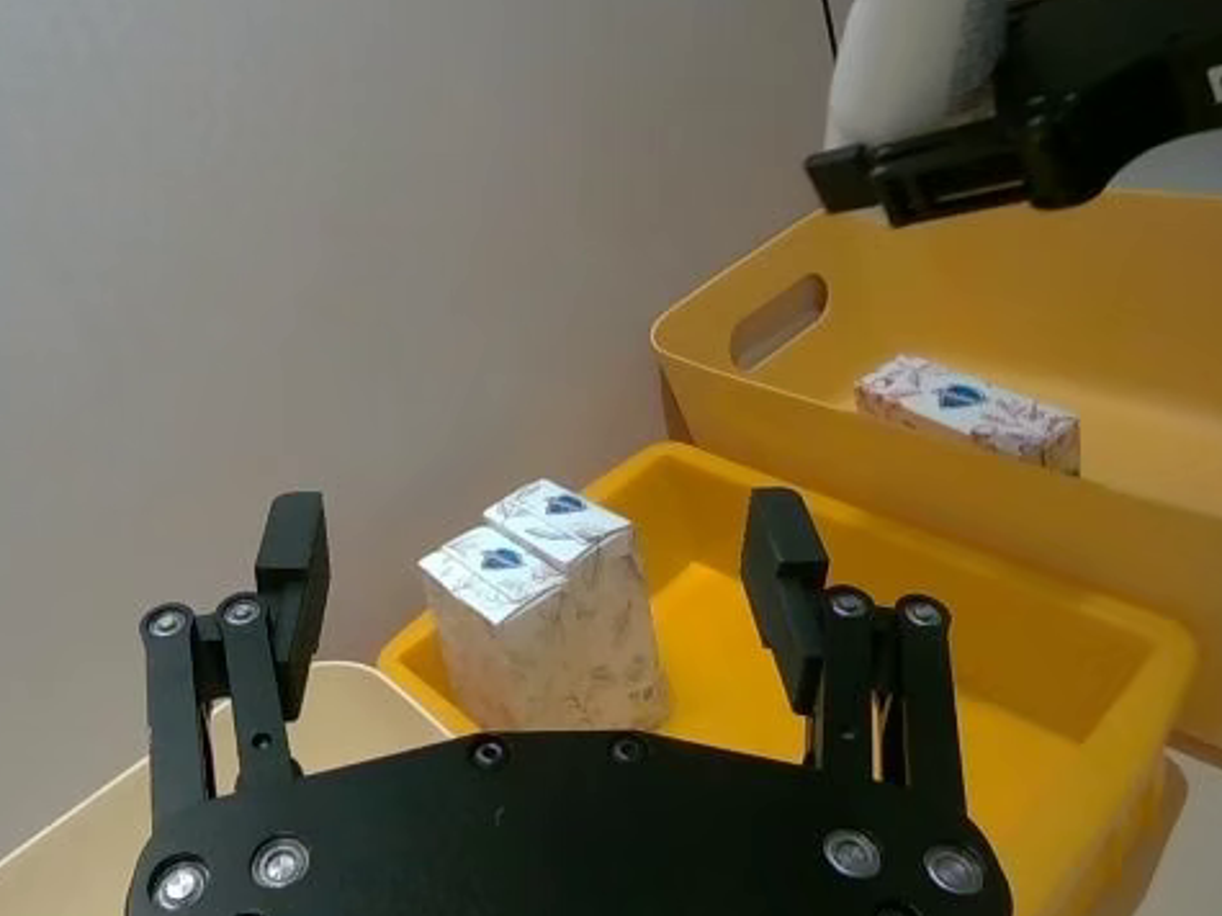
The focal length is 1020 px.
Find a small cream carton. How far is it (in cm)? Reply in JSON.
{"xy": [919, 394], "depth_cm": 47.2}
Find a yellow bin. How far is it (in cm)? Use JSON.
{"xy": [1074, 677], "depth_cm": 34.6}
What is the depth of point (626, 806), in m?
0.12
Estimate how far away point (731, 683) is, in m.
0.44
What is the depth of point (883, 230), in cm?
57.5
